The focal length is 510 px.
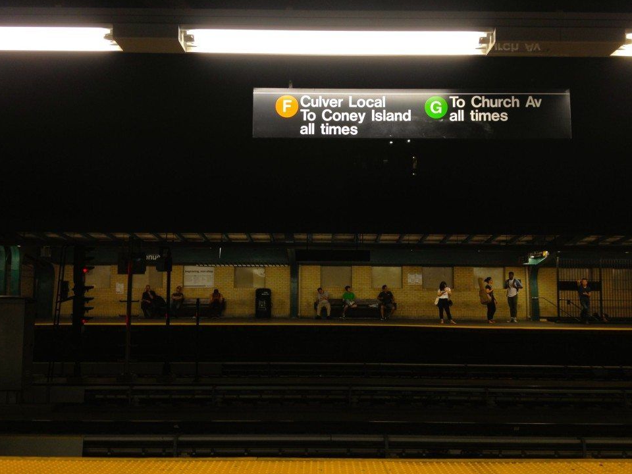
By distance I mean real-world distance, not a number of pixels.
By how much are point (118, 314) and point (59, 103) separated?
10847mm

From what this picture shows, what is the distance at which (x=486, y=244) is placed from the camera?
16216mm

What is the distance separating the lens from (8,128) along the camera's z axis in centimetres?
1168

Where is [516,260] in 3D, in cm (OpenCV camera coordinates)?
(743, 87, 1874)

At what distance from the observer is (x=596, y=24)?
3663mm

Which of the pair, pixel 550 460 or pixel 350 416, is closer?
pixel 550 460

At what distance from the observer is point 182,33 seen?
12.0 ft

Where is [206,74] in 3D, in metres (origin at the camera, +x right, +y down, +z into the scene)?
(-2.25, -3.34, 10.46)

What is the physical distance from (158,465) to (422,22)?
12.0 ft

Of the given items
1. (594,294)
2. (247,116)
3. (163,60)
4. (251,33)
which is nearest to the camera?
(251,33)

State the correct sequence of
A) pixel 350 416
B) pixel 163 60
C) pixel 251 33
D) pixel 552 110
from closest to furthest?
pixel 251 33 → pixel 552 110 → pixel 350 416 → pixel 163 60

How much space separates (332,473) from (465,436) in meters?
3.47

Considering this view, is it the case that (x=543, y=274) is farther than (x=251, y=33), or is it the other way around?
(x=543, y=274)

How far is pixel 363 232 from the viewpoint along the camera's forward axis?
10.2 m

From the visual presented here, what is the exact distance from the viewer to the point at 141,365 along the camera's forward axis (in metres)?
11.5

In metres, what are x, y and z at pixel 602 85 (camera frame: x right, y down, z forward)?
(5.96, -3.15, 10.50)

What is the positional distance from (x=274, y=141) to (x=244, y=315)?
29.6 feet

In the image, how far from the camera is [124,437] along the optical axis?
619 cm

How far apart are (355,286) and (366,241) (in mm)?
4752

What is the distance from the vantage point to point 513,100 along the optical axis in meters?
5.39

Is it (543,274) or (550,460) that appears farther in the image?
(543,274)

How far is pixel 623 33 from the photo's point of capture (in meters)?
3.67

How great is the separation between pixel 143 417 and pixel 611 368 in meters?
10.1
